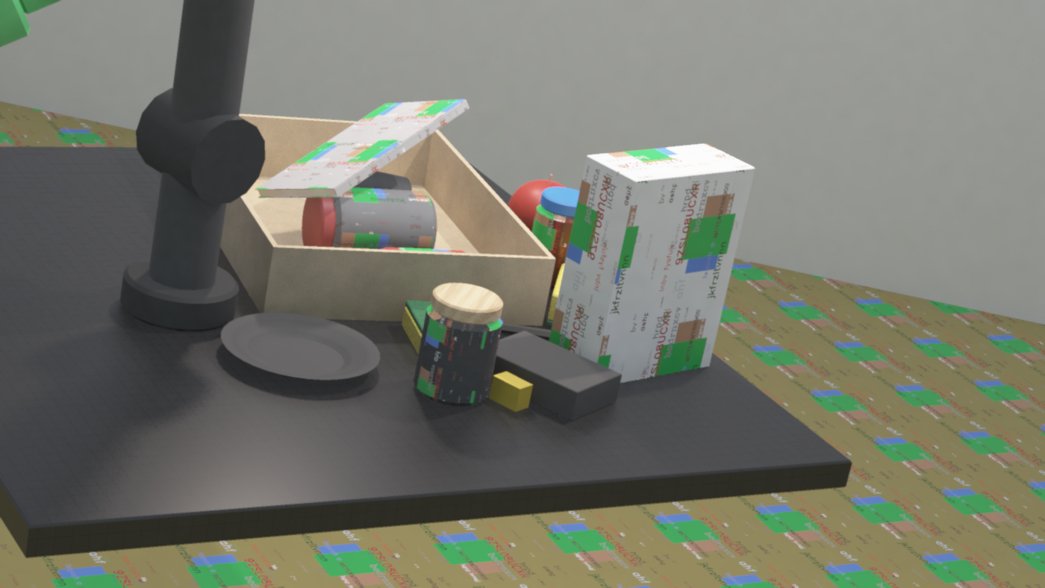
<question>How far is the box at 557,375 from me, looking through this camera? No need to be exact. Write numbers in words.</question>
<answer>Two hundred twenty-four centimetres</answer>
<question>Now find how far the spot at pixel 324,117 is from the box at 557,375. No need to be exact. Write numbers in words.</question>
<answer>Two hundred seventy-four centimetres</answer>
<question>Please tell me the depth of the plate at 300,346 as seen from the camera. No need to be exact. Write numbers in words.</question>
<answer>Two hundred twenty-six centimetres</answer>
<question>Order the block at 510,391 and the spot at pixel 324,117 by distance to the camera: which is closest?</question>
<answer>The block at 510,391</answer>
